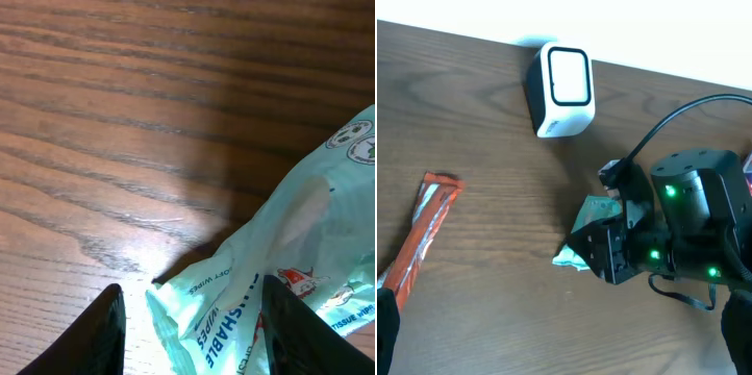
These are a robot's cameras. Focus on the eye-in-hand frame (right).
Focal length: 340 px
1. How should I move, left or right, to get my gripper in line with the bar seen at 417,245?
left
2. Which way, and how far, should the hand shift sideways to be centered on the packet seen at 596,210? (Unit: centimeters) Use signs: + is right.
5
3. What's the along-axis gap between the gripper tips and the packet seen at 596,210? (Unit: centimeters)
35
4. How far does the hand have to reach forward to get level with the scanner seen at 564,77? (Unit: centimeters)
44
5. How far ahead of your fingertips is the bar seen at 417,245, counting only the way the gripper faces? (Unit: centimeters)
23
